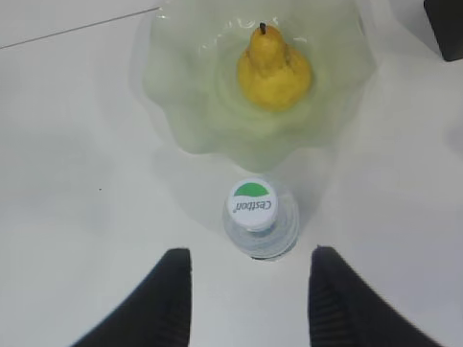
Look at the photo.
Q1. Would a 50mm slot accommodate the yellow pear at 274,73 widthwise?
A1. No.

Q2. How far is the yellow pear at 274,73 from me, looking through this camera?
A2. About 431mm.

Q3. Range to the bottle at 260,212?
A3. About 289mm.

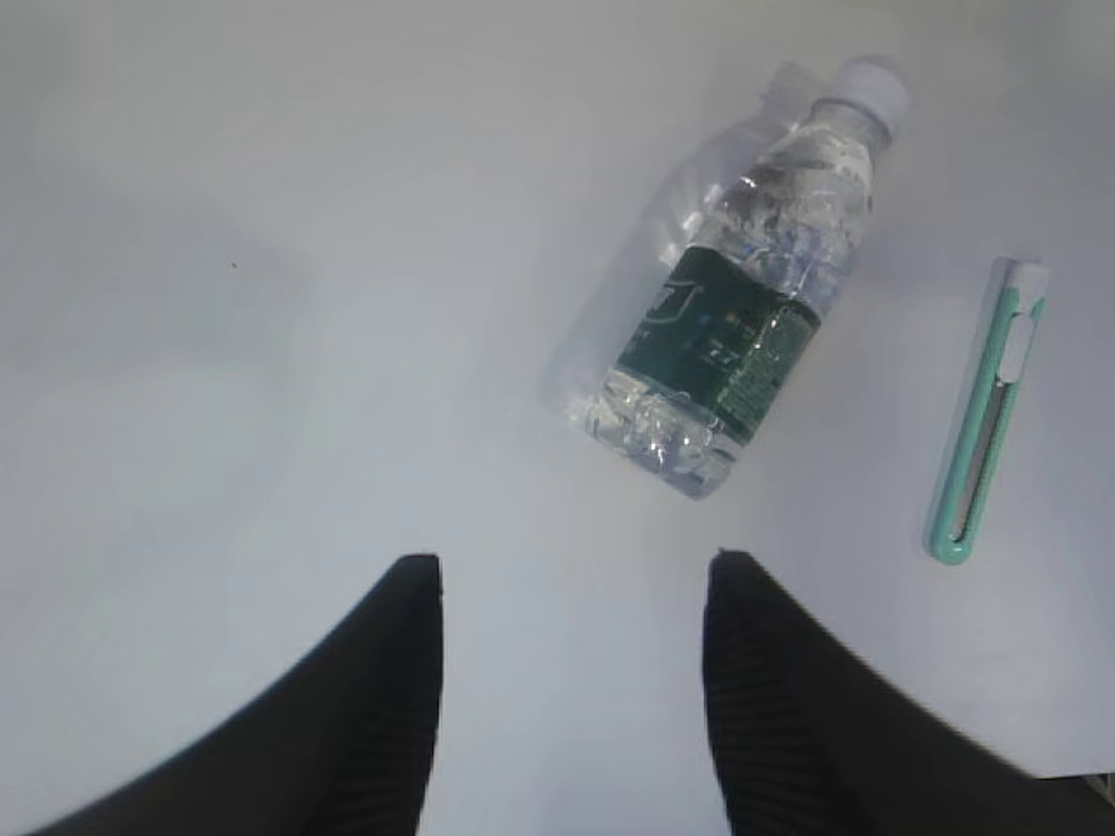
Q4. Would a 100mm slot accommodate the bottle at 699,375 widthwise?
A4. Yes.

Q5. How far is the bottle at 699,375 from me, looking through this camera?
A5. About 309mm.

